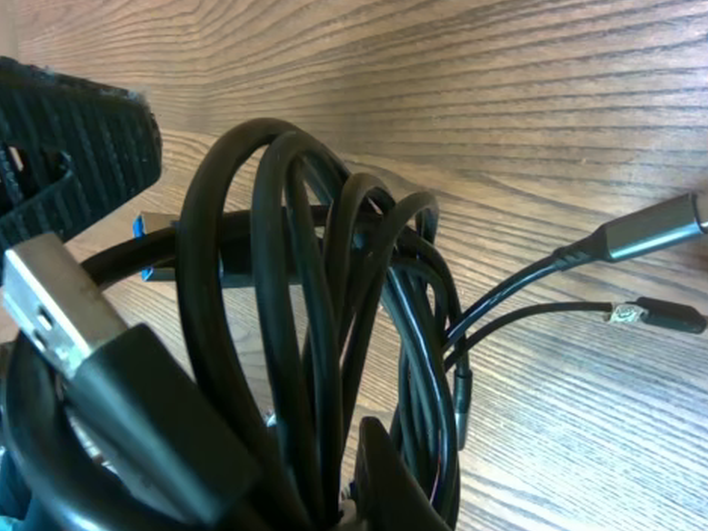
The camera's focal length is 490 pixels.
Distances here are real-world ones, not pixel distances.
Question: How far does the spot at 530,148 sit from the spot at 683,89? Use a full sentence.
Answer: The segment joining the spot at 683,89 and the spot at 530,148 has a length of 63 mm.

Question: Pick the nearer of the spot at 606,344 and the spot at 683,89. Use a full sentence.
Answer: Checking the spot at 606,344 against the spot at 683,89, the one with less depth is the spot at 683,89.

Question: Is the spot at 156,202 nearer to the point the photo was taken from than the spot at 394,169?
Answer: nope

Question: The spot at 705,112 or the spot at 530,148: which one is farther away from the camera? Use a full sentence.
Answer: Comparing how far the spot at 705,112 and the spot at 530,148 are from the camera, the farther is the spot at 530,148.

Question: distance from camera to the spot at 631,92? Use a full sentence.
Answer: The spot at 631,92 has a depth from the camera of 205 mm.

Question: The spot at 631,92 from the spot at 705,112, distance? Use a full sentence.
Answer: The straight-line distance between the spot at 631,92 and the spot at 705,112 is 28 mm.

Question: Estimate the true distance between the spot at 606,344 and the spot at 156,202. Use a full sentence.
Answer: distance from the spot at 606,344 to the spot at 156,202 is roughly 427 mm

